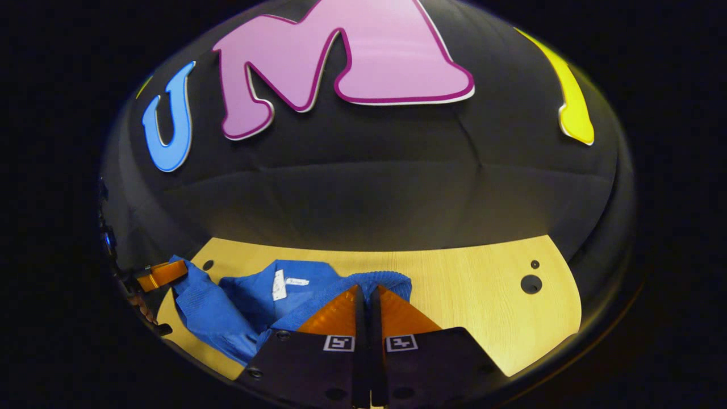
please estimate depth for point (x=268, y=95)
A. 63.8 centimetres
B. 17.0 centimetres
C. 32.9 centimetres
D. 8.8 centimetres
B

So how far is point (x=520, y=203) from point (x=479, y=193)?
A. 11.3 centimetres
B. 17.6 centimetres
A

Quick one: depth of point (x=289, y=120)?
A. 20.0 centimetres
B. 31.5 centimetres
A

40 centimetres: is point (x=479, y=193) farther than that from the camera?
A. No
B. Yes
A

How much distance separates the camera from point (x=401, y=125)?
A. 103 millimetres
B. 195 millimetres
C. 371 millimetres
B

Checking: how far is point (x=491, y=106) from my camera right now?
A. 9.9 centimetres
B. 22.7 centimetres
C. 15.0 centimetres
C

